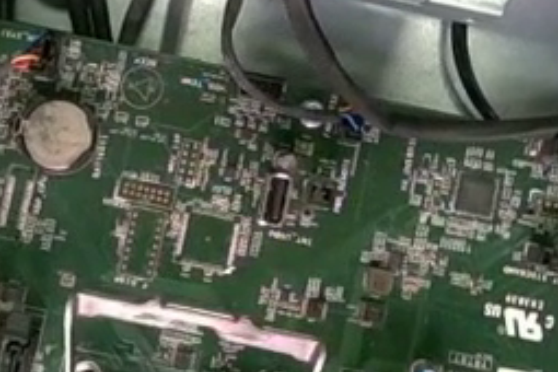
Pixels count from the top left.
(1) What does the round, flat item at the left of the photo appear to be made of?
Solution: It appears to be made of metal.
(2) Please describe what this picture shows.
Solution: The picture shows a close view of a green printed circuit board fitted with a round coin battery, chips and other small components, with dark cables running across its upper edge.
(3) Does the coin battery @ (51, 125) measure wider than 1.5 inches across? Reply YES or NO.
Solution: NO
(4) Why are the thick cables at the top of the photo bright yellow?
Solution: The thick cables at the top are not bright yellow; they are dark grey or black.
